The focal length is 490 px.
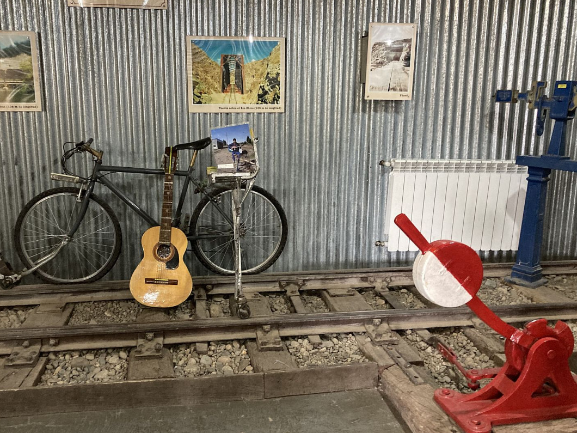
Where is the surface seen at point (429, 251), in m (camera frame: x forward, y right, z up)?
(2.41, 0.68, -0.17)

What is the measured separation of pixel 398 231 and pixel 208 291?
210 centimetres

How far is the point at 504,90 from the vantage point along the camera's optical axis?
16.6ft

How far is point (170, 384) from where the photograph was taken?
3.09m

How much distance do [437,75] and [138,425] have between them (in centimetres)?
436

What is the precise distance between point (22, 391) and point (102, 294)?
1.53 meters

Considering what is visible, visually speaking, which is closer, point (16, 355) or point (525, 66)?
point (16, 355)

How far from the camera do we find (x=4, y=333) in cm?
348

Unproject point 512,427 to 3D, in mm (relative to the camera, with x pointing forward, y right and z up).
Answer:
(2702, 1211, -1142)

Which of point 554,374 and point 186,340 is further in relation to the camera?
point 186,340

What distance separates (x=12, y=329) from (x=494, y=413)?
10.8ft

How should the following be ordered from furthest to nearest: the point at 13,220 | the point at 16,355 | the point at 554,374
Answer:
1. the point at 13,220
2. the point at 16,355
3. the point at 554,374

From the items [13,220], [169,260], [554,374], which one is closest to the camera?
[554,374]

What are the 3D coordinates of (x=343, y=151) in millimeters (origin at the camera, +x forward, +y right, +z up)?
(5210, 568, 682)

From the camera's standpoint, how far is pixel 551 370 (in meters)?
2.69

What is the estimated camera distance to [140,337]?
12.0 ft

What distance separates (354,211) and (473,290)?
2927 millimetres

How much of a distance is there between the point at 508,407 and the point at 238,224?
221 centimetres

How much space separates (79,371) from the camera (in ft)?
11.0

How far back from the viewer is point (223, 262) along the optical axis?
5242mm

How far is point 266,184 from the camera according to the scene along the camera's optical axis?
5122 millimetres

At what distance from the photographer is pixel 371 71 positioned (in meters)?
5.05
